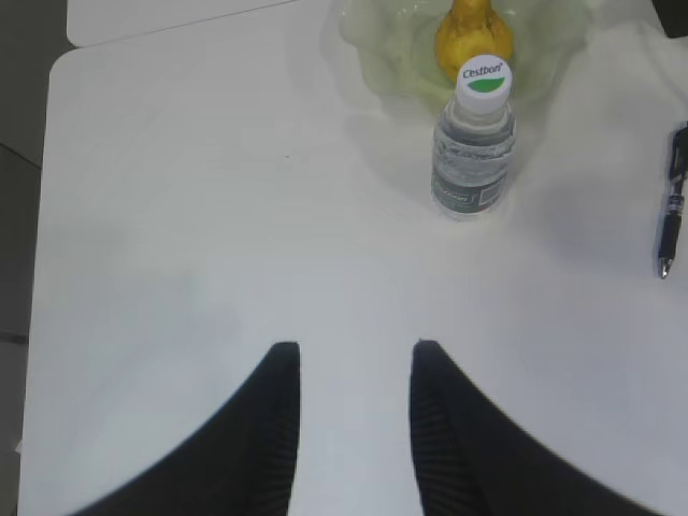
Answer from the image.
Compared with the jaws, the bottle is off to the right.
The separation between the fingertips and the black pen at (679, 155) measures 447 millimetres.
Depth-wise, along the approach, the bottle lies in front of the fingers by 245 millimetres.
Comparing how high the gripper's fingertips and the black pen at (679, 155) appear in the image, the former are lower.
